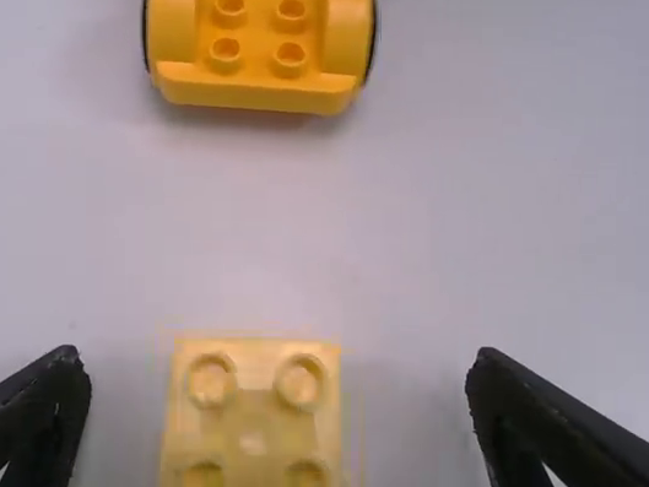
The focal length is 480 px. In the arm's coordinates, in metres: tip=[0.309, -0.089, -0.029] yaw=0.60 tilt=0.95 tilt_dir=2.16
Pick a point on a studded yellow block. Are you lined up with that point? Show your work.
Studded yellow block: pixel (260, 11)
Going straight down, the gripper lands at: (275, 374)
Gap right in the image ≈ -0.004 m
Gap up in the image ≈ 0.089 m
Image right, in the arm's axes = (cos(yaw), sin(yaw)) = (cos(0.60), sin(0.60)) = (0.825, 0.565)
Image up, in the arm's axes = (-sin(yaw), cos(yaw)) = (-0.565, 0.825)
Move = gap right * image right + gap up * image up = -0.004 * (0.825, 0.565) + 0.089 * (-0.565, 0.825) = (-0.054, 0.071) m
New position = tip + move = (0.309, -0.089) + (-0.054, 0.071) = (0.255, -0.018) m
Distance to move = sqrt((-0.054)^2 + 0.071^2) = 0.089 m
Lined up (within 0.02 m)? 0.089 >= 0.02, so no
